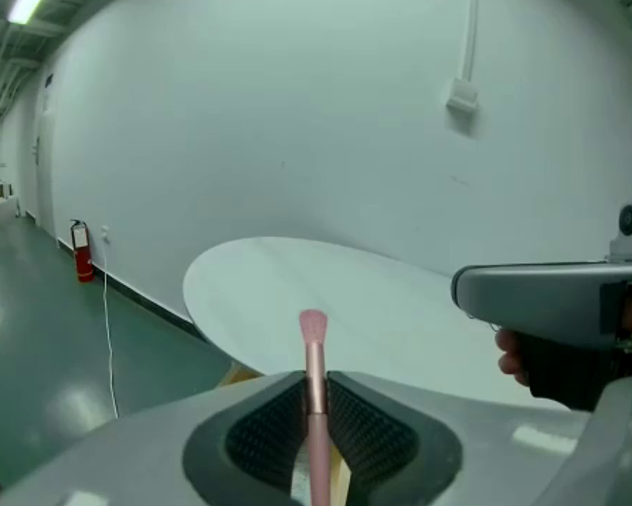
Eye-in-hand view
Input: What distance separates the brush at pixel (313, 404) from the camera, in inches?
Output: Somewhere near 3.9 inches.
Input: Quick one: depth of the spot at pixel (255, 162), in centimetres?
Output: Looks like 73.0 centimetres.
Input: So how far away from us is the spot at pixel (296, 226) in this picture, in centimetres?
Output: Estimated at 75.9 centimetres.
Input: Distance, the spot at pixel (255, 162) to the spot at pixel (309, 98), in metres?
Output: Close to 0.287 metres.
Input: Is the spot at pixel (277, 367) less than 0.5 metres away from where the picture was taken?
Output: yep
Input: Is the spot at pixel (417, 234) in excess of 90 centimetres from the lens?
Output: nope
